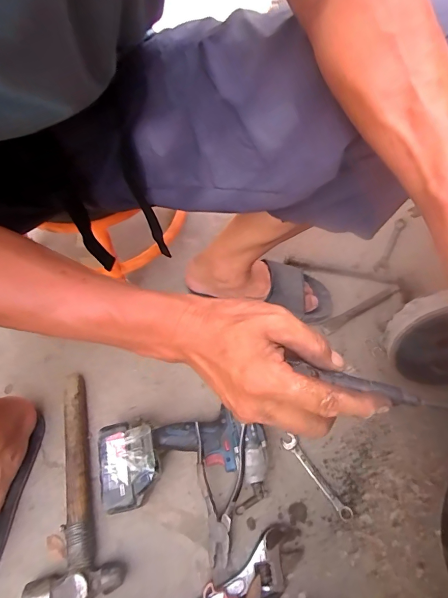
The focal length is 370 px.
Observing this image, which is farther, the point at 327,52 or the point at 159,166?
the point at 159,166

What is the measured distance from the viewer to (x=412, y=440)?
60.2cm

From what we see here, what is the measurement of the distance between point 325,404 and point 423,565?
0.464 m

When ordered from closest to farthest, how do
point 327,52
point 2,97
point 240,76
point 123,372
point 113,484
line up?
point 2,97 < point 327,52 < point 240,76 < point 113,484 < point 123,372

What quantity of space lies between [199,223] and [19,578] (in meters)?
0.657

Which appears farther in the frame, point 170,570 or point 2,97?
point 170,570

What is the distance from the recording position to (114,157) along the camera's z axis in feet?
1.467

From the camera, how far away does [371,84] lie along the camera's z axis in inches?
11.04

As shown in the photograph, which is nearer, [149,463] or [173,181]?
[173,181]

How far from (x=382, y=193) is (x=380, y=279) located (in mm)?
331

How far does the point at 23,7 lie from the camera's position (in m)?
0.208

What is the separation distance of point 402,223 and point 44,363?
0.786 m

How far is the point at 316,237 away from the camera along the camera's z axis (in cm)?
77.7

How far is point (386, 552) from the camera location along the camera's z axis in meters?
0.524

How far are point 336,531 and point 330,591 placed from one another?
0.073 meters

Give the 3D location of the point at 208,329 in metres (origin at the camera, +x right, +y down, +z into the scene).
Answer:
(-0.011, 0.023, 0.272)

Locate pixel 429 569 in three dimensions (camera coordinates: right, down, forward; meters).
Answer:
(0.287, 0.376, 0.512)

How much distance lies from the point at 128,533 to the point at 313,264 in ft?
1.837

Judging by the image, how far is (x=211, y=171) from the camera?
44.2 centimetres

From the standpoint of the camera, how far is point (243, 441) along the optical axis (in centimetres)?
53.2

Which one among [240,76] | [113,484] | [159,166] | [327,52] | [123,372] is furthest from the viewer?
[123,372]

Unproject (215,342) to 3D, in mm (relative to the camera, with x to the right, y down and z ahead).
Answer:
(-7, 31, 267)

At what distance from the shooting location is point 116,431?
529 mm
